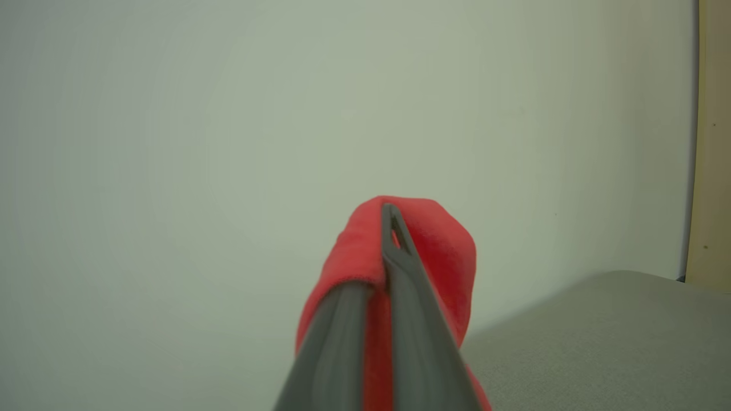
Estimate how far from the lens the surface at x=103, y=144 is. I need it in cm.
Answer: Estimated at 33.2 cm.
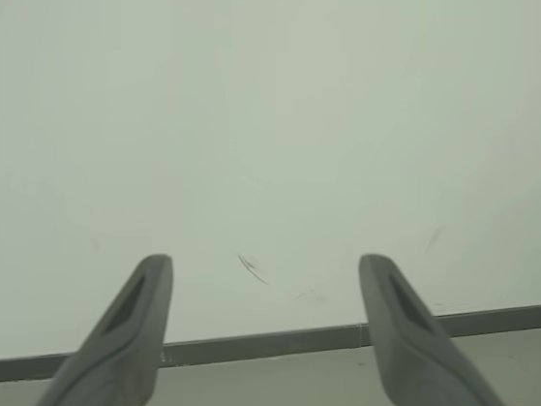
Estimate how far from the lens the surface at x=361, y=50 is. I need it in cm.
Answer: Estimated at 50.0 cm.
